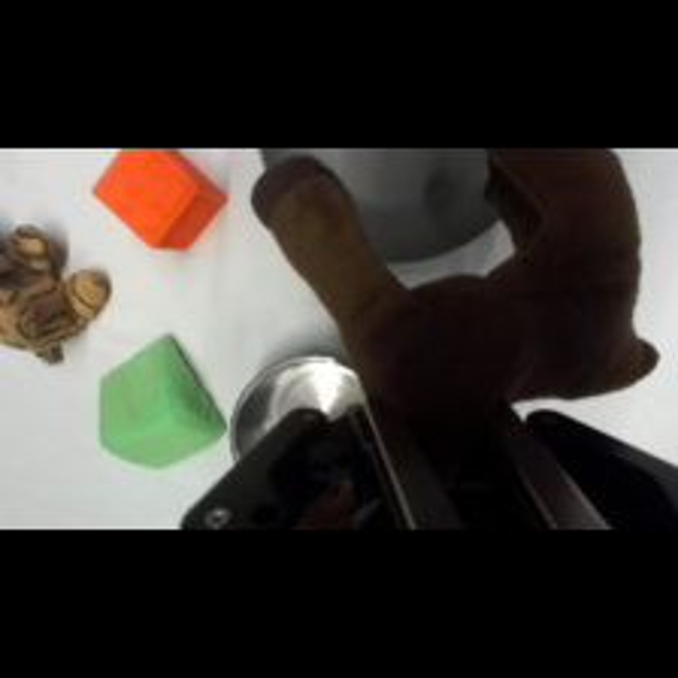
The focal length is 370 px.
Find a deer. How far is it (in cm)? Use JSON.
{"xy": [470, 319], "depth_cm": 10.9}
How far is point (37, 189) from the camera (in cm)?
29.8
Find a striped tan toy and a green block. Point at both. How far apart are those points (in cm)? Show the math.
Striped tan toy: pixel (46, 292), depth ≈ 29.1 cm
Green block: pixel (158, 410), depth ≈ 27.8 cm
Offset across the image ≈ 13.3 cm
Depth offset = 29.1 - 27.8 = 1.3 cm
Straight-line distance = √(offset across the image² + depth offset²) = √(13.3² + 1.3²) = 13.4 cm
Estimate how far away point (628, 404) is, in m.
0.30
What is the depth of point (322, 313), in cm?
30.4
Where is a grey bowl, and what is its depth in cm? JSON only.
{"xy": [401, 198], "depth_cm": 27.6}
